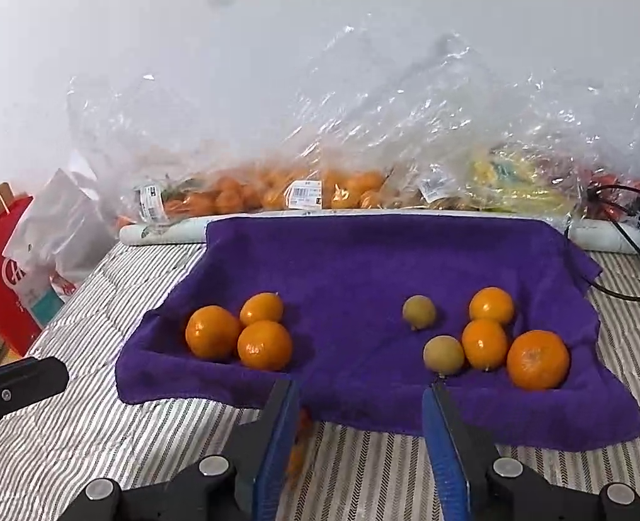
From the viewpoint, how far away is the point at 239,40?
47.5 cm

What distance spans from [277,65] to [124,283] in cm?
34.6

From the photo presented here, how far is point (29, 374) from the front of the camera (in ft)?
0.455

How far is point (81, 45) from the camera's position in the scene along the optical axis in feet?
1.685

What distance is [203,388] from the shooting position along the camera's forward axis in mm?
269

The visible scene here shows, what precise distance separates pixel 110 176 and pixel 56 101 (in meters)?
0.345

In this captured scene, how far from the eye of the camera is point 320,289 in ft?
1.172

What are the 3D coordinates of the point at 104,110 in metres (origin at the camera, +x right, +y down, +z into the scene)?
(-0.252, -0.177, 0.377)

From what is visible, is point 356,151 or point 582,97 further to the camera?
point 356,151

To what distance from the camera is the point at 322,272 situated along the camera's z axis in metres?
0.375

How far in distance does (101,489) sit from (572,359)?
0.255 m

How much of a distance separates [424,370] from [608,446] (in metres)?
0.141

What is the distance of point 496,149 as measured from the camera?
38.7 centimetres

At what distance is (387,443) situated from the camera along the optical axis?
8.75 inches

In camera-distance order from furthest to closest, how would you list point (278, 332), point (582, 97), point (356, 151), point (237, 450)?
point (356, 151), point (582, 97), point (278, 332), point (237, 450)

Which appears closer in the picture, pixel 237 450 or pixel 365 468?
pixel 237 450

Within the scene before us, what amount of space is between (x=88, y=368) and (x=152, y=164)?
0.267 metres

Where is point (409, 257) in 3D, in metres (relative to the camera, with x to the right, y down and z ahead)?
(0.086, -0.003, 0.368)

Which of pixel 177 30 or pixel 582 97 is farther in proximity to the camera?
pixel 177 30

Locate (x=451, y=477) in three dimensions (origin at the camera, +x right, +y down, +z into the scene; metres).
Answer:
(0.029, 0.049, 0.075)

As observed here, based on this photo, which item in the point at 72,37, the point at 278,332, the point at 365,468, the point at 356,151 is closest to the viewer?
the point at 365,468

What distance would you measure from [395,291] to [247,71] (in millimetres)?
373

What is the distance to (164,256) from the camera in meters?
0.487
